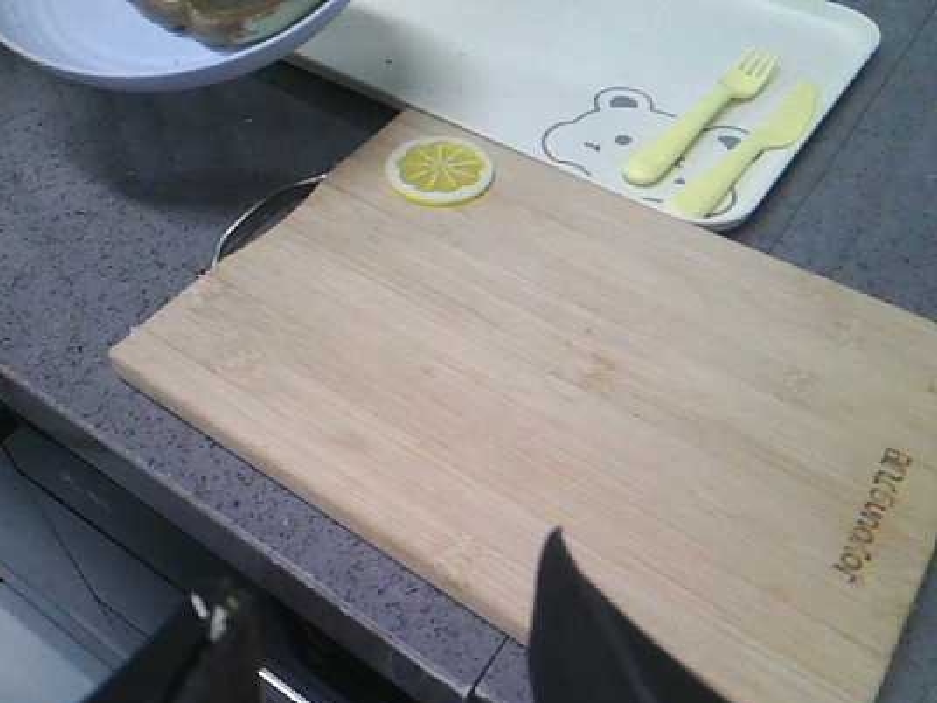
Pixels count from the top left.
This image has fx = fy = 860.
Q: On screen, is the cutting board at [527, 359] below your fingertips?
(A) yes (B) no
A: (B)
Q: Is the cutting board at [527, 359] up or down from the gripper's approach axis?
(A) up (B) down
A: (B)
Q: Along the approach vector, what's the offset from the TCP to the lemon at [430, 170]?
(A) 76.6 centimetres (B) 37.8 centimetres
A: (B)
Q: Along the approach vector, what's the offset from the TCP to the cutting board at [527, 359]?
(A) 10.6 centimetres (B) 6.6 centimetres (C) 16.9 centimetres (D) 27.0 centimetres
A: (D)
